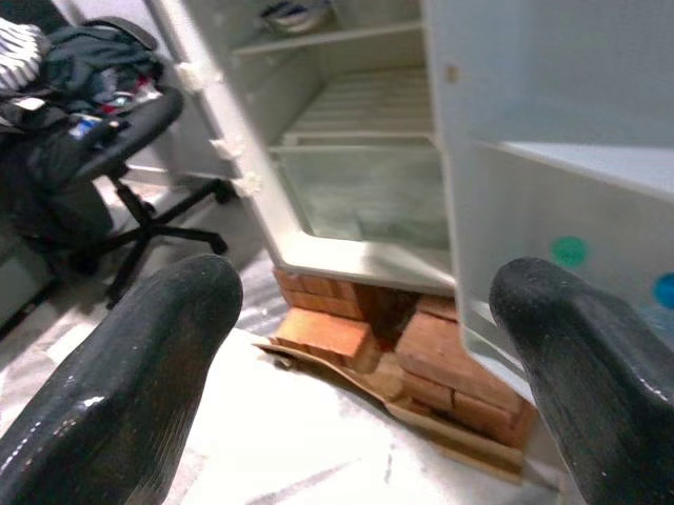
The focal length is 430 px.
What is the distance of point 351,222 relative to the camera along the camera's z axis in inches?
34.15

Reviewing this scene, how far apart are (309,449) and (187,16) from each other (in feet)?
2.618

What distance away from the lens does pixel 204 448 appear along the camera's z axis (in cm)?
91.5

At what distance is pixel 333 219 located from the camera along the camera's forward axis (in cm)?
87.9

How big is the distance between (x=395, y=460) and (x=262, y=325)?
19.11 inches

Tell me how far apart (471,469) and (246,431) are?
0.464 metres

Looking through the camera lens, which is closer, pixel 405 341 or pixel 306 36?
pixel 306 36

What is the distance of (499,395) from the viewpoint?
2.198ft

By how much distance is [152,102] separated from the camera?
1.150m

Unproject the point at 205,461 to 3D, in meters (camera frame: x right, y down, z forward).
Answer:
(-0.283, 0.437, 0.892)

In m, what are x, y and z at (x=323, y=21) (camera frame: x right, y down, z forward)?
(-0.025, -0.350, 0.638)

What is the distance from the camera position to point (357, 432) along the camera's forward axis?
0.859 meters

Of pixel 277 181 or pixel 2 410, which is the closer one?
pixel 277 181

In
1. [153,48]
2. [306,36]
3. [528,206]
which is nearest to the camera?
[528,206]

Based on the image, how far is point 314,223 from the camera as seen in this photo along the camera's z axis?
0.910m

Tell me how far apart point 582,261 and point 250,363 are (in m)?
0.827

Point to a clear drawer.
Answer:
(369,194)

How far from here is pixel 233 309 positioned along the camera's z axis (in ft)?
0.316
